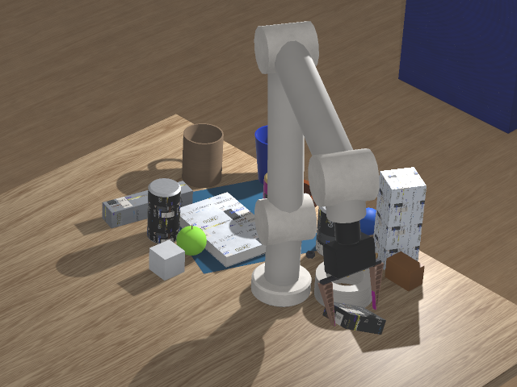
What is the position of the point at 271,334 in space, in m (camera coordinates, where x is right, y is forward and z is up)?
(0.024, 3.757, -0.269)

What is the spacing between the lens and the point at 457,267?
17.774ft

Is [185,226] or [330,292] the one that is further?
[185,226]

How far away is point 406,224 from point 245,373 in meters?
0.491

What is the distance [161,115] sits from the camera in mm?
6024

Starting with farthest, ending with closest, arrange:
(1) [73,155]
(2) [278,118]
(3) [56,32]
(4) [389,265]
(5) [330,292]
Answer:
(3) [56,32]
(1) [73,155]
(4) [389,265]
(2) [278,118]
(5) [330,292]

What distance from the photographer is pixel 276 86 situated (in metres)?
3.648

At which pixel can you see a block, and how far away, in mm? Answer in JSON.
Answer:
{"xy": [404, 271], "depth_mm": 3886}

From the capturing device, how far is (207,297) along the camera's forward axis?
384.7cm

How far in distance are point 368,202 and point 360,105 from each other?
55.6cm

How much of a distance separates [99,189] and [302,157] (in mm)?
605

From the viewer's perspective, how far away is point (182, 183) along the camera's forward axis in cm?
411.7

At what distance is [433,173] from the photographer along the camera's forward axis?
229.10 inches

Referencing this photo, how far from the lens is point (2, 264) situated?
12.819ft

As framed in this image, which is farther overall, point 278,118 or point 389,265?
point 389,265

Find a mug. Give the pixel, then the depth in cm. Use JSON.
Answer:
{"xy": [202, 155], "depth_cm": 413.5}

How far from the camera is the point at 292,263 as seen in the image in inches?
150.00

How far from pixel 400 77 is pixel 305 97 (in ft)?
9.263

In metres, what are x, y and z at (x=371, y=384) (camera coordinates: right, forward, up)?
(0.208, 3.645, -0.352)
